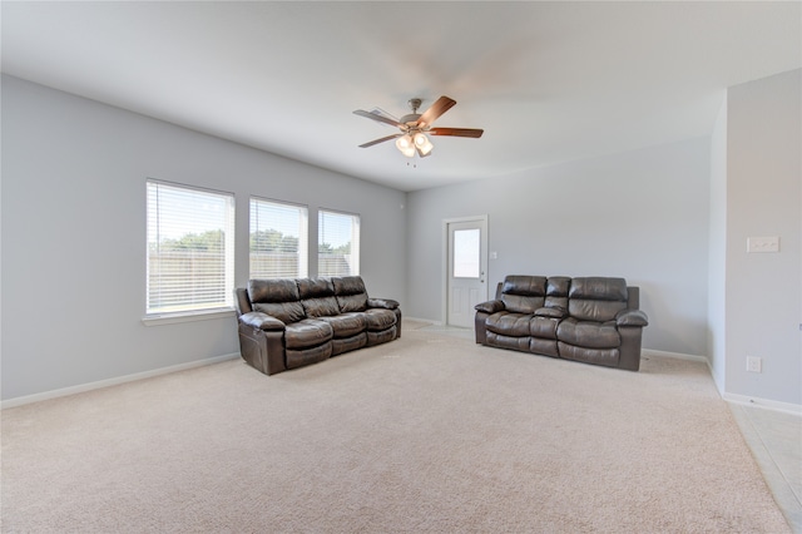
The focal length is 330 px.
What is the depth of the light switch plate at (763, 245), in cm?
277.7
